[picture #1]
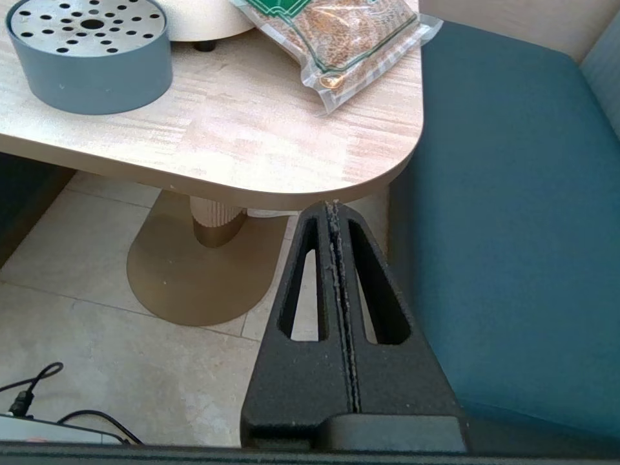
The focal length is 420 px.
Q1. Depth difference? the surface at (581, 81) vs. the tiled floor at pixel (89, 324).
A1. My estimate is 22.7 cm.

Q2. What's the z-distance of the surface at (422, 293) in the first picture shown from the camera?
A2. Somewhere near 67.8 cm.

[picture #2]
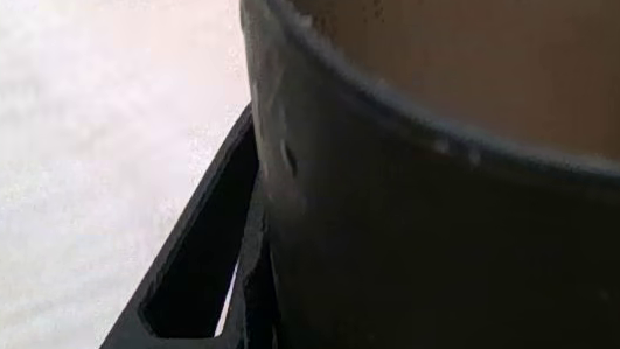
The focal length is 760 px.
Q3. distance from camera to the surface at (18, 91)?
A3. About 25.0 cm from the camera.

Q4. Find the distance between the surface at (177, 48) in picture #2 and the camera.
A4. About 27.0 cm from the camera.

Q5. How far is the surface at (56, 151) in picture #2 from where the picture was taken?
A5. About 22.7 cm from the camera.

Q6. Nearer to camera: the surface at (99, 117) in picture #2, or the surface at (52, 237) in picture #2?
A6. The nearer one is the surface at (52, 237) in picture #2.

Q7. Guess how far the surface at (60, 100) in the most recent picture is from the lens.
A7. Maybe 24.6 cm.

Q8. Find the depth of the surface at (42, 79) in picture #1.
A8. Approximately 30.8 cm.

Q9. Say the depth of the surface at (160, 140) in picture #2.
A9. It's about 23.0 cm away.

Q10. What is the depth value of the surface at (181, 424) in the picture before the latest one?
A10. 82.3 cm.

